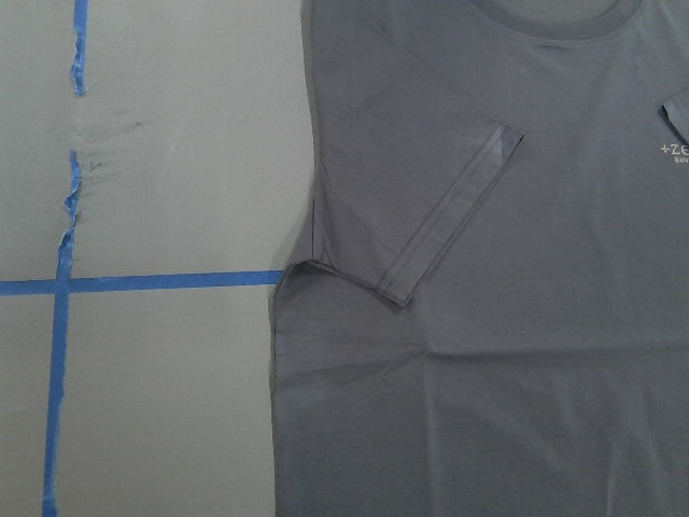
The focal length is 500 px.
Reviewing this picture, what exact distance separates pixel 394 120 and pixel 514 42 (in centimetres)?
12.8

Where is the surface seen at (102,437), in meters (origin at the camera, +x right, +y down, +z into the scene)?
(-0.159, 0.116, 0.328)

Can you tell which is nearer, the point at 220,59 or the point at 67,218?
the point at 67,218

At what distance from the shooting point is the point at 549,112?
40.5 centimetres

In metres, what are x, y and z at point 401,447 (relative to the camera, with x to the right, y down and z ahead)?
(0.038, 0.127, 0.342)

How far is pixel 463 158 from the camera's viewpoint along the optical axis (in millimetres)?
390

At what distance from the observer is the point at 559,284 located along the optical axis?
37.4cm

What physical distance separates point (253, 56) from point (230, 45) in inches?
0.79

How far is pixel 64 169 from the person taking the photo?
364 mm

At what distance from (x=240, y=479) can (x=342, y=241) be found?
0.176 meters

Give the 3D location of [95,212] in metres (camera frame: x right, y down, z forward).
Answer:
(-0.179, -0.035, 0.359)

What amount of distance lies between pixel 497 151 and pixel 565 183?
5.9cm

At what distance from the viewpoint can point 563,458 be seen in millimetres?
347

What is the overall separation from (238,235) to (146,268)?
2.66 inches

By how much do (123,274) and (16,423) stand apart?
0.117m

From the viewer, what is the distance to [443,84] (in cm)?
40.3

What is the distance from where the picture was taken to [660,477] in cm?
34.9

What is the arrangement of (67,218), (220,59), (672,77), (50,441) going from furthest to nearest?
(672,77) → (220,59) → (67,218) → (50,441)

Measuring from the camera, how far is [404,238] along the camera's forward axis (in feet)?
1.222

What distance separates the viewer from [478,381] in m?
0.355

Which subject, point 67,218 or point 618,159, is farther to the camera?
point 618,159

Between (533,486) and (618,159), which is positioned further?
(618,159)

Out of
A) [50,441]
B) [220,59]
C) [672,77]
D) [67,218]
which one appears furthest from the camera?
[672,77]
